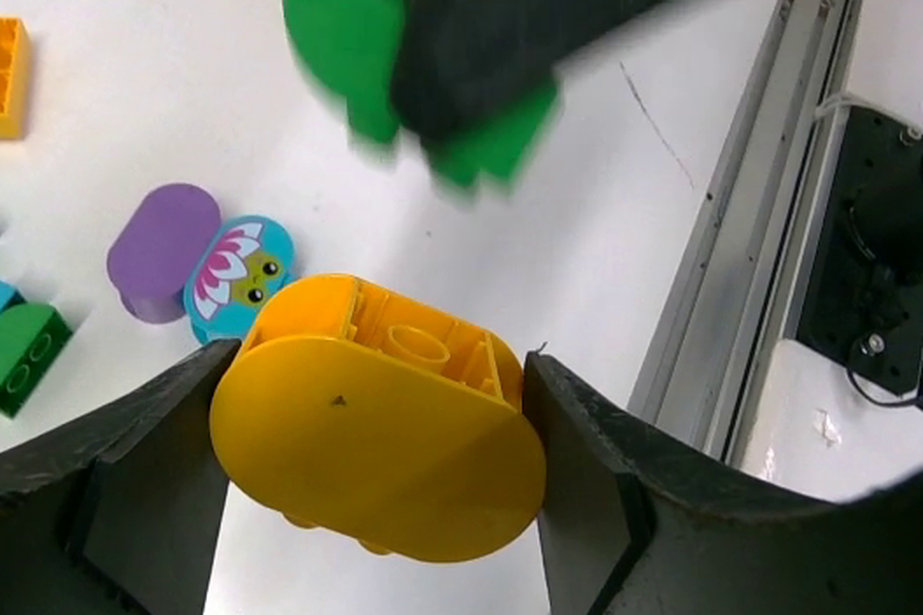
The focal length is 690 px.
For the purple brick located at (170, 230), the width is 1.5 inches.
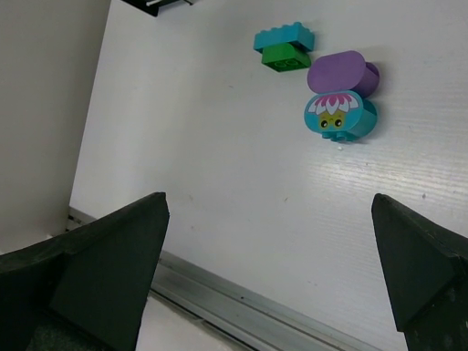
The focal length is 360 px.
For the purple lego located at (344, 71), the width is 1.4 inches.
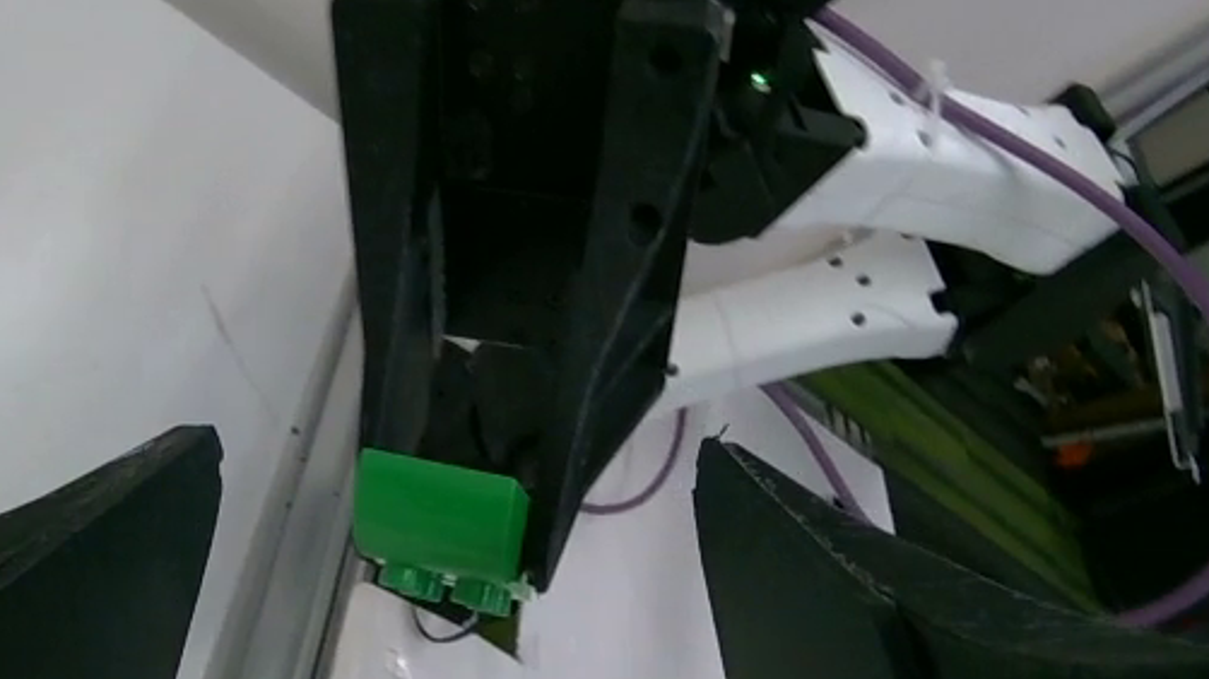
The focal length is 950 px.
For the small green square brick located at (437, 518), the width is 0.9 inches.
